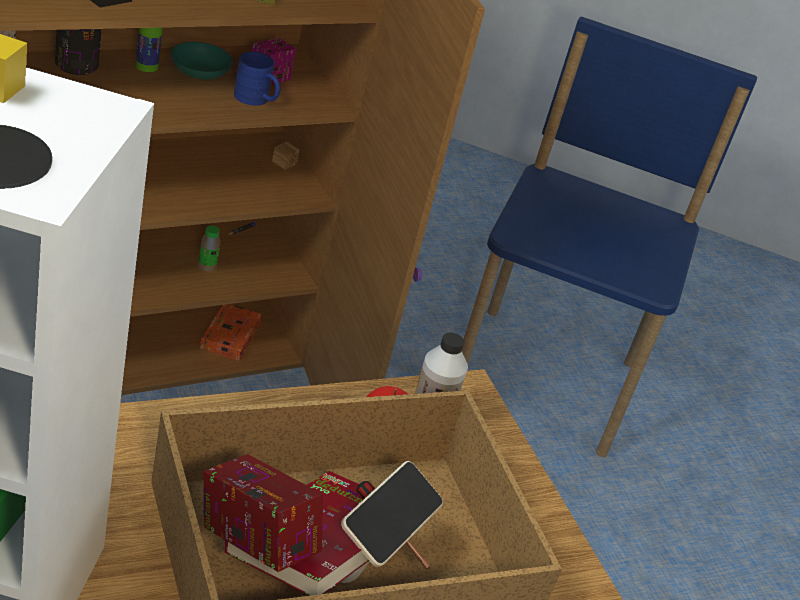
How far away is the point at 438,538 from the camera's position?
163.2 centimetres

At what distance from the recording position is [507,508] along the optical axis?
5.182 feet

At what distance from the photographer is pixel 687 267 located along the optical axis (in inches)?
116.49

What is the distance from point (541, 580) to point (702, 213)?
271.4cm

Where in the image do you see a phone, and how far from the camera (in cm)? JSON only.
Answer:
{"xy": [392, 513], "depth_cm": 152.1}

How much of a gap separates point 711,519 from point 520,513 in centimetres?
157.4

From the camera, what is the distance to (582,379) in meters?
3.304

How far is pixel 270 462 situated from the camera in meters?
1.644

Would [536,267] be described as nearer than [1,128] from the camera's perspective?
No

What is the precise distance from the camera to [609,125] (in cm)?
306.2

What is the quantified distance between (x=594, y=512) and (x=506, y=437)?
118.7cm

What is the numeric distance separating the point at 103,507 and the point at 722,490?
6.484 feet

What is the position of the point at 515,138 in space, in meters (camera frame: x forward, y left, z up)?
(4.079, -0.361, 0.505)

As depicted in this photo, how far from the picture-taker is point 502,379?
3236 millimetres

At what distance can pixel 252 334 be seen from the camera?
10.217 ft

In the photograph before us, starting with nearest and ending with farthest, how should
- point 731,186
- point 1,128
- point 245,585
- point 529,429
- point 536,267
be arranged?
point 1,128 < point 245,585 < point 536,267 < point 529,429 < point 731,186

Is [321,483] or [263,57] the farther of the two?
[263,57]

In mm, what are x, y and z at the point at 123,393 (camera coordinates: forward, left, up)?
(2904, 615, -208)
